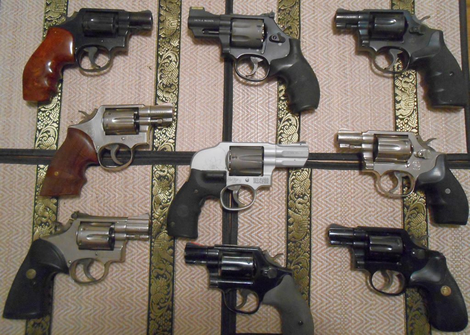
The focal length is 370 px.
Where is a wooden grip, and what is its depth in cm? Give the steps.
Position in the image: (47, 64)
Edges: (30, 100), (65, 30)
Size in the image = √((65 - 30)² + (100 - 30)²) = 78 px
True size ≈ 10.2 cm
Depth = focal length · true size / size in the image = 370 · 10.2 / 78 = 48.4 cm
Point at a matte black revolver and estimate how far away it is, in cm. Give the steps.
Position in the image: (260, 50)
Edges: (191, 7), (319, 92)
Size in the image = √((319 - 191)² + (92 - 7)²) = 154 px
True size ≈ 19.6 cm
Depth = focal length · true size / size in the image = 370 · 19.6 / 154 = 47.1 cm
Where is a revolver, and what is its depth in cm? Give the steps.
Position in the image: (229, 177)
Edges: (168, 214), (304, 142)
Size in the image = √((304 - 168)² + (214 - 142)²) = 154 px
True size ≈ 18.5 cm
Depth = focal length · true size / size in the image = 370 · 18.5 / 154 = 44.4 cm
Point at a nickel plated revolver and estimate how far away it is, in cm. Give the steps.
Position in the image: (69, 255)
Edges: (3, 310), (147, 214)
Size in the image = √((147 - 3)² + (310 - 214)²) = 173 px
True size ≈ 20.8 cm
Depth = focal length · true size / size in the image = 370 · 20.8 / 173 = 44.5 cm
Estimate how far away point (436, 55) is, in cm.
47.3
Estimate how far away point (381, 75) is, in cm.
50.1
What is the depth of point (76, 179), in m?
0.459
